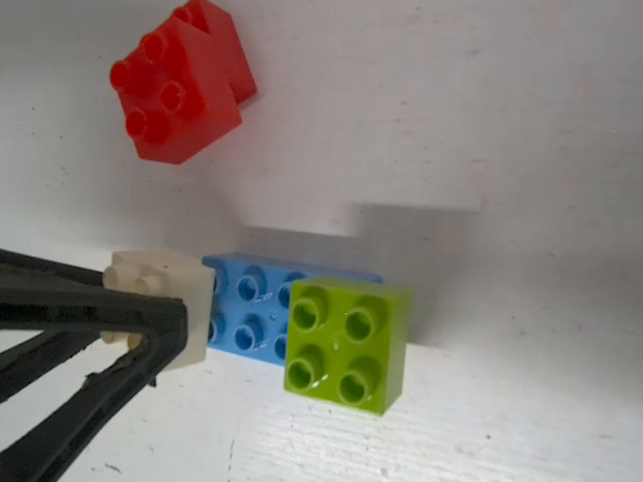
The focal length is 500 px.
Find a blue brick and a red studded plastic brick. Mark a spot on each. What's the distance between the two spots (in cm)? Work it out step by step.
Blue brick: at (254, 281), depth ≈ 17.0 cm
Red studded plastic brick: at (184, 81), depth ≈ 15.6 cm
Offset in the image plane ≈ 6.1 cm
Depth offset = 17.0 - 15.6 = 1.4 cm
Straight-line distance = sqrt(offset in the image plane^2 + depth offset^2) = sqrt(6.1^2 + 1.4^2) = 6.3 cm
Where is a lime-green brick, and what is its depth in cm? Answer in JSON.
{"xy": [349, 316], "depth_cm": 13.9}
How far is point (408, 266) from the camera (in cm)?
16.8
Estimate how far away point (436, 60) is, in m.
0.159
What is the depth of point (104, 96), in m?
0.216
